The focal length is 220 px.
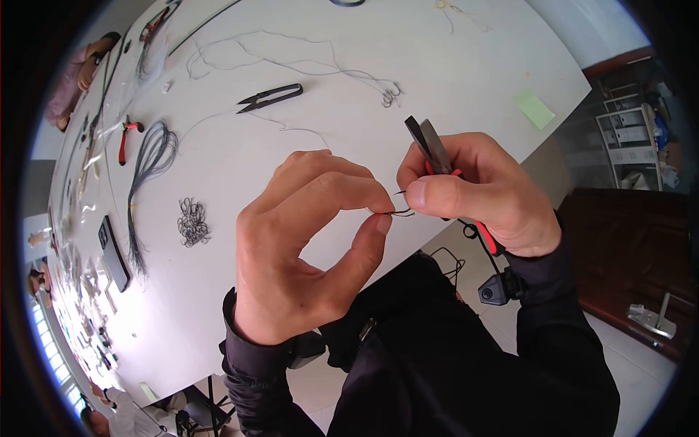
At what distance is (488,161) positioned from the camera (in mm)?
118

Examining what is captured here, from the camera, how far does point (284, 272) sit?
9.7 cm

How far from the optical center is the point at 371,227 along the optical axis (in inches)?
4.88

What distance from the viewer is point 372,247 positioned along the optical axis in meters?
0.12

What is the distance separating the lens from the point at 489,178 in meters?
0.12

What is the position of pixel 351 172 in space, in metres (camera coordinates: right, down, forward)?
(-0.007, -0.030, 0.116)

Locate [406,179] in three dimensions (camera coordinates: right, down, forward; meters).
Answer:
(0.026, -0.031, 0.132)

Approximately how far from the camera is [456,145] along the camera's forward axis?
125mm

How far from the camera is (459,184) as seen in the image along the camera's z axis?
101 millimetres

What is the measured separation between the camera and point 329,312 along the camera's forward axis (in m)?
0.12

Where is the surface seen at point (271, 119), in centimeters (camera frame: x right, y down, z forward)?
(-12.3, -14.5, 25.0)

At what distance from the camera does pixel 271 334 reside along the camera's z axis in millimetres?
117
